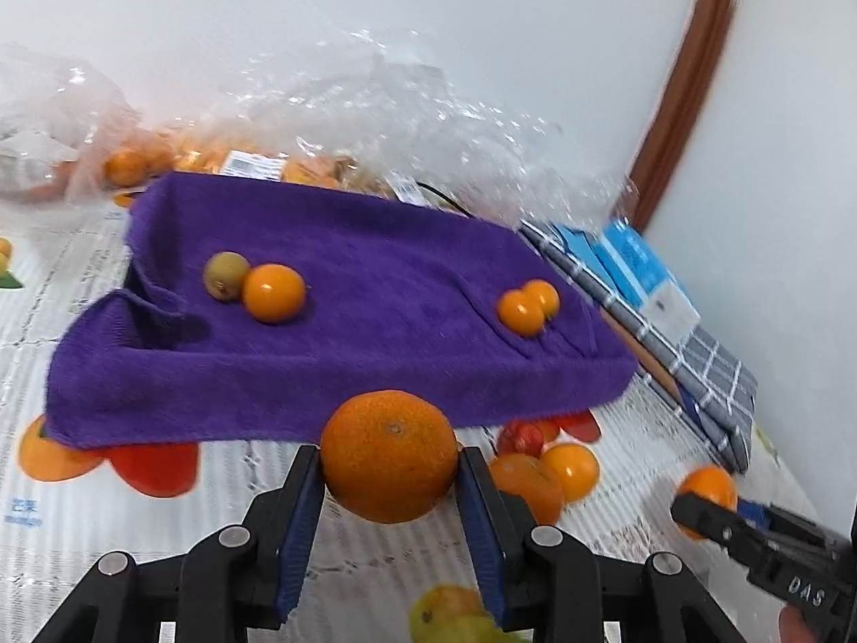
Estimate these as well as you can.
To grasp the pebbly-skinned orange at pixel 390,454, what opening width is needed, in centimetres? About 3.9 cm, judging by the image.
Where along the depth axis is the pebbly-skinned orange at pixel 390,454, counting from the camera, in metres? The camera is 0.108 m from the pebbly-skinned orange at pixel 390,454.
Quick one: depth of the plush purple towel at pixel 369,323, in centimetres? About 25.1 cm from the camera.
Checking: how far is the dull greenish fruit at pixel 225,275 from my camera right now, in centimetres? The dull greenish fruit at pixel 225,275 sits about 20.7 cm away.
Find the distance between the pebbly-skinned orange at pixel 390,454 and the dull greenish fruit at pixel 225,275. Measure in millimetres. About 148 mm, straight-line.
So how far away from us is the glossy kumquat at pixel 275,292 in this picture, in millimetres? 207 mm.
